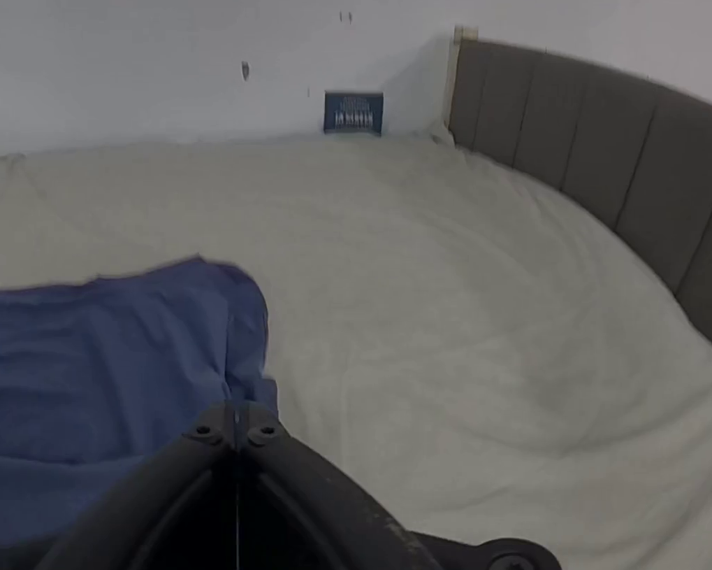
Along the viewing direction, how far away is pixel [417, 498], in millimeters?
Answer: 285 mm
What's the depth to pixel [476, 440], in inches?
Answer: 13.1 in
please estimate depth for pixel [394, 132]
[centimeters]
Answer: 115.1 cm
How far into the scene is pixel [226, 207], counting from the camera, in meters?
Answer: 0.600 m
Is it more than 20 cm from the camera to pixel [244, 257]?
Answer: Yes
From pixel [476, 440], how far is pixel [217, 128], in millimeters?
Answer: 972 mm
